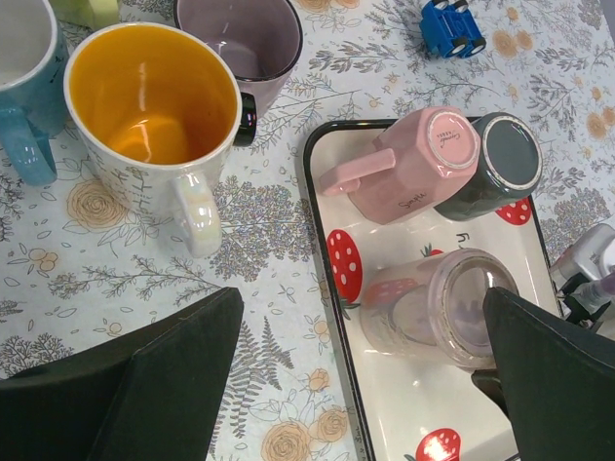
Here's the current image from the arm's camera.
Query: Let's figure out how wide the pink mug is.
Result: The pink mug: about 2.8 inches.
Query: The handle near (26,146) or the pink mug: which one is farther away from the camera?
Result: The pink mug is further.
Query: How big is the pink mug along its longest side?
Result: About 4.9 inches, I think.
